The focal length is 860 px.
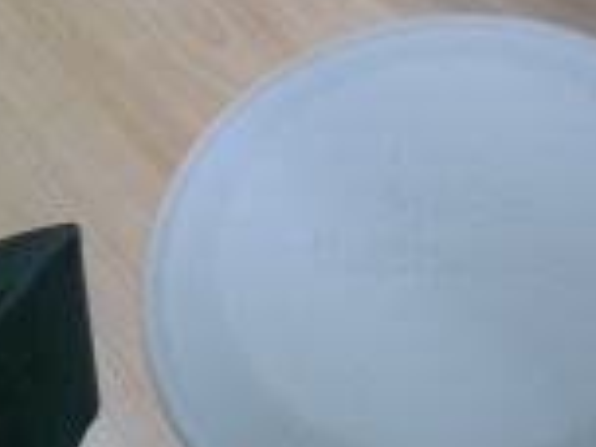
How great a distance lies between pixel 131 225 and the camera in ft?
0.799

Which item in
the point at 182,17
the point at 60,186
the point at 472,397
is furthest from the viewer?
the point at 182,17

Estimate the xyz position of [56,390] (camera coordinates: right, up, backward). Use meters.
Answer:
(-0.023, -0.016, -0.088)

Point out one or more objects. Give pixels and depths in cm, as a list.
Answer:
- jar [460, 315]: 7.0 cm

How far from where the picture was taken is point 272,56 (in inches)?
10.60

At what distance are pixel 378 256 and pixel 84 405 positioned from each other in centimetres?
4.0

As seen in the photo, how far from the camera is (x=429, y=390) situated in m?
0.068

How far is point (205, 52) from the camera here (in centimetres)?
27.5

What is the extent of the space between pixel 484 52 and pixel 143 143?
0.613 feet

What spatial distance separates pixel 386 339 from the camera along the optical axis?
7.1 centimetres

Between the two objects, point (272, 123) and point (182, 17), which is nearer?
point (272, 123)

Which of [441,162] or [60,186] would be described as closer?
[441,162]

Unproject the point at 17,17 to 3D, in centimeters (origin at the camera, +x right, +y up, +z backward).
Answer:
(-9.5, 7.1, -30.1)

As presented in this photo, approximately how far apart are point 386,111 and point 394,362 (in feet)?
0.086

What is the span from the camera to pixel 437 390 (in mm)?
67

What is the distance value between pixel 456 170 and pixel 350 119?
0.012 metres

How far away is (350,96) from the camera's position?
8.5cm

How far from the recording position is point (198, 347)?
7.5 centimetres
